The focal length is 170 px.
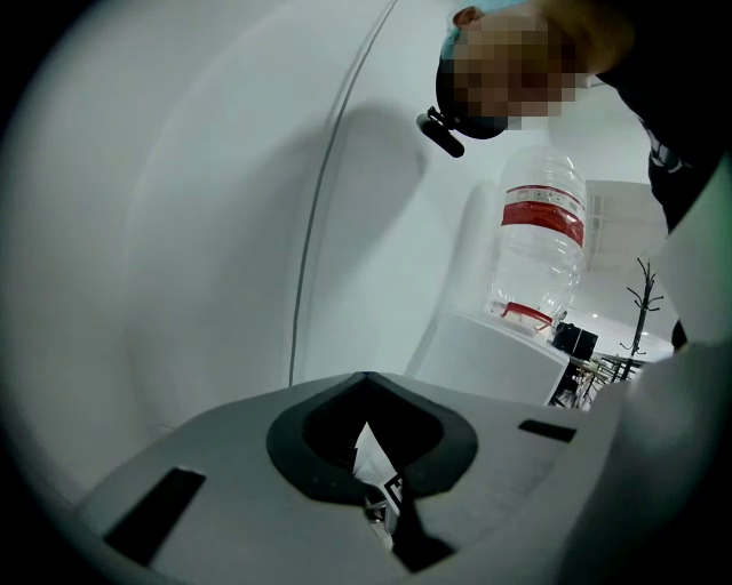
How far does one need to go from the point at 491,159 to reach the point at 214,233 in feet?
2.284

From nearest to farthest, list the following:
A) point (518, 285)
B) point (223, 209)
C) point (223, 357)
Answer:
point (223, 209) < point (223, 357) < point (518, 285)

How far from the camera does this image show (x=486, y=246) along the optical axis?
0.438 m

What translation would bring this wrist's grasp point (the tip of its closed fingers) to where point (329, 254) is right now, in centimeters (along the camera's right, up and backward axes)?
(-6.3, 11.0, -15.1)

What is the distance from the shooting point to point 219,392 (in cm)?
22.2

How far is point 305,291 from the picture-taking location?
0.259 metres

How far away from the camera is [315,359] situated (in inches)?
11.51

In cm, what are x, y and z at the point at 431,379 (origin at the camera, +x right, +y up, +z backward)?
(15.7, -21.2, -36.8)

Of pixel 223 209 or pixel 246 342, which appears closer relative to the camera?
pixel 223 209

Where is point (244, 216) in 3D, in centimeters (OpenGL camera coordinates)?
(-16.4, 10.0, -19.5)

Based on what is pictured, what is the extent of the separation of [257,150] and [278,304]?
226 millimetres

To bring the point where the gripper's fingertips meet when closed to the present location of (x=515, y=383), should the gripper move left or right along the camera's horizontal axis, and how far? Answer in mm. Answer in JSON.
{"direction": "right", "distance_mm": 253}

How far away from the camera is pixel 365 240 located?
28.0cm

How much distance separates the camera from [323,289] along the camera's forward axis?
27.0cm

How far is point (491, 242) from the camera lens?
446 millimetres

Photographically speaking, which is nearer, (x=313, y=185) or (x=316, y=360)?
(x=313, y=185)

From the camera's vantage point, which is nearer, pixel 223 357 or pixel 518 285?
pixel 223 357

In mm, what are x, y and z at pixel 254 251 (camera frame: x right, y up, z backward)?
(-154, 54, -213)

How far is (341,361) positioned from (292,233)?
0.243 meters

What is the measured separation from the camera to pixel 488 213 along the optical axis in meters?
0.415

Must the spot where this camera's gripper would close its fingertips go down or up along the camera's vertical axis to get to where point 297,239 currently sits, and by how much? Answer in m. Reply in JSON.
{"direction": "up", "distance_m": 0.128}

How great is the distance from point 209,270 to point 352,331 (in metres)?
0.250

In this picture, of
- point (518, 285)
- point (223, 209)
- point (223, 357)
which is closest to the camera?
point (223, 209)

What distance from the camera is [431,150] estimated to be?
0.289m

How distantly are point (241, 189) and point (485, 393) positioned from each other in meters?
0.522

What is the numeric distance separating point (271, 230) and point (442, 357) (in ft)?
1.356

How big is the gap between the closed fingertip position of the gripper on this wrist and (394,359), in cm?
29.1
